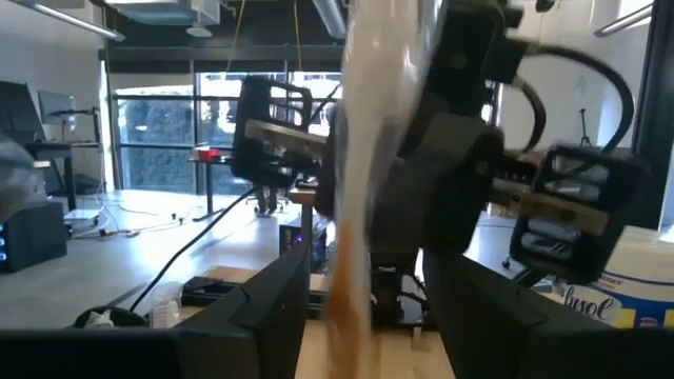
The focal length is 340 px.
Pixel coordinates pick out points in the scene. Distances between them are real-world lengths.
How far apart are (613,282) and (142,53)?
18.459 ft

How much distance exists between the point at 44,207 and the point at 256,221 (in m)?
2.043

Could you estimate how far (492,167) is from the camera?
13.5 centimetres

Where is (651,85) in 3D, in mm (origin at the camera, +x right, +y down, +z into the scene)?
(434, -149, 470)

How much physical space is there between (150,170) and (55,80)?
1513 millimetres

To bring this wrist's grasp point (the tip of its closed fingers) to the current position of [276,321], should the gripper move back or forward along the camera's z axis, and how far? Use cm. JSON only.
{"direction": "back", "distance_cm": 4.3}

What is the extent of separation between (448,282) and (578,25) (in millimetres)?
4709

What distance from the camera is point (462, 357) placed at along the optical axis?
8.1 centimetres

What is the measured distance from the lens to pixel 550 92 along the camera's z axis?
165.35 inches

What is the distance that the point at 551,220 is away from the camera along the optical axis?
0.147 metres

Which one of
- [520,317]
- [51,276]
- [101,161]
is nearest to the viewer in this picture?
[520,317]

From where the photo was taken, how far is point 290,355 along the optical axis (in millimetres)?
79

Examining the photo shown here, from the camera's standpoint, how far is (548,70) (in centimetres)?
415.3

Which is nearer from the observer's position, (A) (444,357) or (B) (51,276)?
(A) (444,357)

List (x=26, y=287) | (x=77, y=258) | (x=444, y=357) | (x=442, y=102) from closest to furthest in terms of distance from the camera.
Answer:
(x=442, y=102)
(x=444, y=357)
(x=26, y=287)
(x=77, y=258)

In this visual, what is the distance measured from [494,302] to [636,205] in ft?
0.380

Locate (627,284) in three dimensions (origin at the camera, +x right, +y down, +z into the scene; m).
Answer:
(0.287, 0.092, 0.336)

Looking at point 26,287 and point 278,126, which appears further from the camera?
point 26,287

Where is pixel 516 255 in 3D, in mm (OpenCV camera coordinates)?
(85, 30, 162)

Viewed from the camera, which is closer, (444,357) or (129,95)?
(444,357)

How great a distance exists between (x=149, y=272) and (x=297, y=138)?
3.108 metres

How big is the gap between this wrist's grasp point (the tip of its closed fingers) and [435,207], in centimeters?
4.2

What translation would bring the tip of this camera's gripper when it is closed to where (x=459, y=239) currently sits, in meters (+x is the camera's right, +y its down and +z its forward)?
(0.040, 0.000, 0.031)

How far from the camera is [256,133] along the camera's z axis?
0.179m

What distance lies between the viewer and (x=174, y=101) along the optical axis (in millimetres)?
4746

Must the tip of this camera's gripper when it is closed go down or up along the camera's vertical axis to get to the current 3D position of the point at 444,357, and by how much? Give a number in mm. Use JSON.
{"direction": "down", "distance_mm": 219}

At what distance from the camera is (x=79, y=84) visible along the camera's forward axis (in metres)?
4.452
